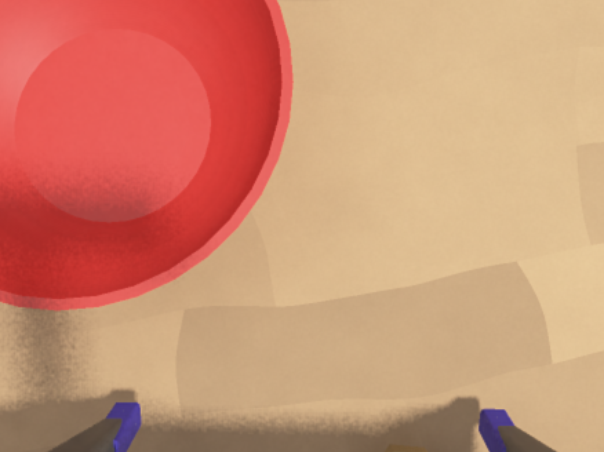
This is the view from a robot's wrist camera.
Operator: I'm wondering how far the spot at x=62, y=247 is from the bowl at x=72, y=108. Use millimeters. Roughly is fine.
Robot: 49 mm
Operator: Depth reading at the bowl at x=72, y=108 in millimeters? Roughly is fine.
Robot: 191 mm
Operator: I'd like the distance from the camera to the spot at x=549, y=86. Use millimeters. Roughly is fine.
Robot: 191 mm
